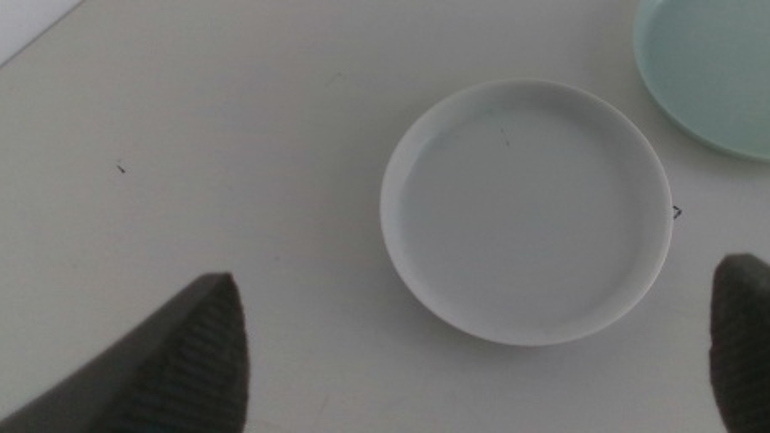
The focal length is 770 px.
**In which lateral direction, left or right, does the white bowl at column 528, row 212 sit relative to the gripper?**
That's right.

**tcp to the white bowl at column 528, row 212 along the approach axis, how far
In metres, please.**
0.36 m from the fingertips.

